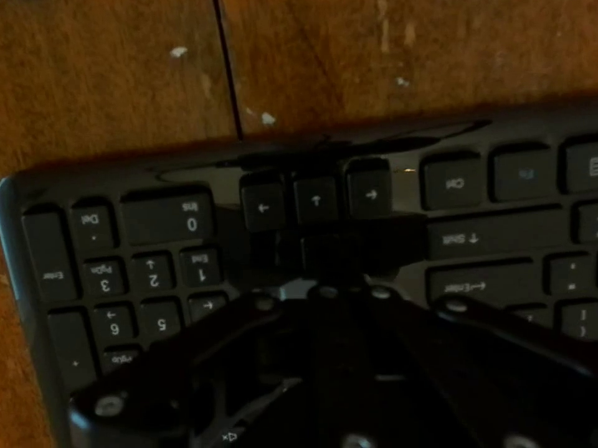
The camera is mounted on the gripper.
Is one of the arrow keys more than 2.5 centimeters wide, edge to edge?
no

